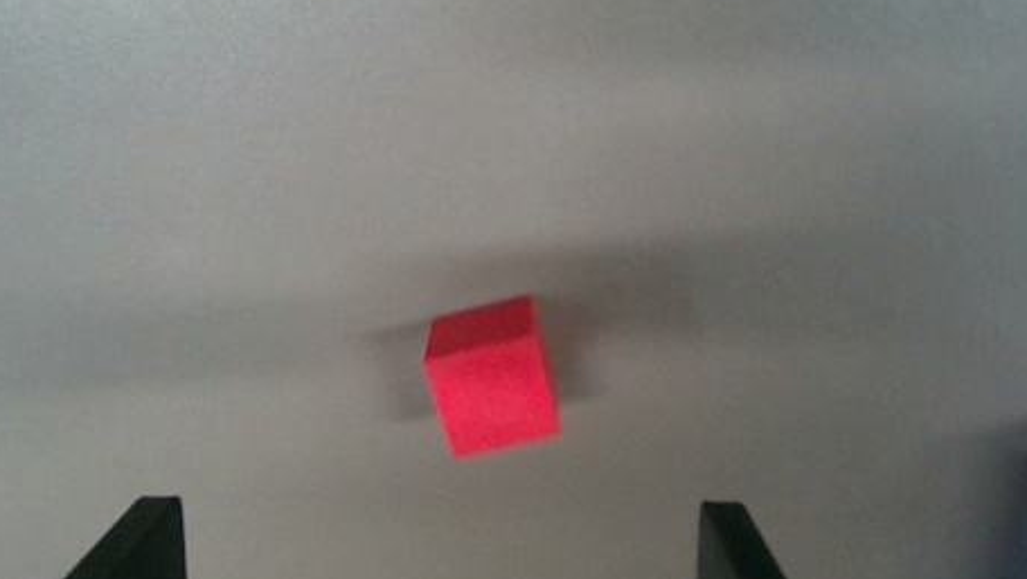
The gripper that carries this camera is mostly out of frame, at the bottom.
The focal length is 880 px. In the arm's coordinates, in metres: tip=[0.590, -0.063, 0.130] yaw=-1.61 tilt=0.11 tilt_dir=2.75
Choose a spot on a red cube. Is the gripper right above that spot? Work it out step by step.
Red cube: at (487, 372)
Spot straight below the gripper: (474, 376)
Offset right in the image ~ 0.004 m
Offset up in the image ~ 0.001 m
Image right, in the arm's axes = (cos(yaw), sin(yaw)) = (cos(-1.61), sin(-1.61)) = (-0.039, -0.999)
Image up, in the arm's axes = (-sin(yaw), cos(yaw)) = (0.999, -0.039)
Move = offset right * image right + offset up * image up = 0.004 * (-0.039, -0.999) + 0.001 * (0.999, -0.039) = (0.001, -0.004) m
Target = tip + move = (0.590, -0.063) + (0.001, -0.004) = (0.591, -0.067) m
Length of the move = sqrt(0.001**2 + (-0.004)**2) = 0.004 m
Lined up (within 0.02 m)? 0.004 < 0.02, so yes
